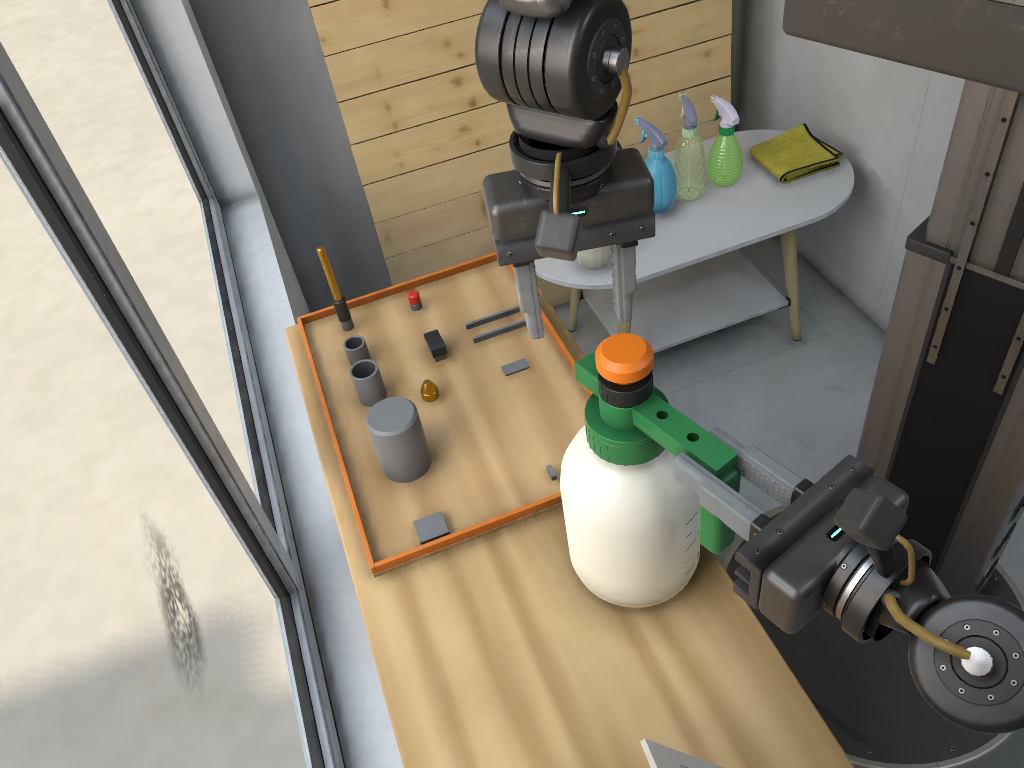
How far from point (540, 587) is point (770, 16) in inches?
72.81

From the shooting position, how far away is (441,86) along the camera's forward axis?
1893 millimetres

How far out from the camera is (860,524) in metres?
0.452

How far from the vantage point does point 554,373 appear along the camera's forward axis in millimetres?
984

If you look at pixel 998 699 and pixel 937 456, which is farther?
pixel 937 456

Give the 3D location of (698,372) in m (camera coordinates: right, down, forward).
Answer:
(0.461, -0.028, 2.123)

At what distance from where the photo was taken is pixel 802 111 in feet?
7.060

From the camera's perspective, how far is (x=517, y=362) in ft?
3.282

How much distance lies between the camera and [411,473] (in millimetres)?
891

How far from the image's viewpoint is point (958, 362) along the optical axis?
3.378 ft

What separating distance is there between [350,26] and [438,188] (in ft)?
1.369

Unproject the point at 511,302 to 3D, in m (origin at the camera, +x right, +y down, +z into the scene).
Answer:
(-0.001, -0.103, 1.083)

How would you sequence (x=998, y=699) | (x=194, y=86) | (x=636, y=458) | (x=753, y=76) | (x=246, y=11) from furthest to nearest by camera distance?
1. (x=753, y=76)
2. (x=246, y=11)
3. (x=194, y=86)
4. (x=636, y=458)
5. (x=998, y=699)

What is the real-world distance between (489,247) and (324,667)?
4.471 ft

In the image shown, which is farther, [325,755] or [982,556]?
[982,556]

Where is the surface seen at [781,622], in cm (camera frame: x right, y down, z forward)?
(16.6, 14.7, 52.9)

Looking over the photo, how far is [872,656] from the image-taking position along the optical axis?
131.0 centimetres

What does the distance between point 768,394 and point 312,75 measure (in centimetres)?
129.3

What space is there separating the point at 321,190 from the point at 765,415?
47.77 inches

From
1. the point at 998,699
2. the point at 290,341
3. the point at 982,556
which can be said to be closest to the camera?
the point at 998,699

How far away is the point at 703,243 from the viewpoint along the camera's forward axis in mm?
1820

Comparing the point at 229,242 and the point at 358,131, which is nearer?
the point at 229,242

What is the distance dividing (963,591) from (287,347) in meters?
1.108
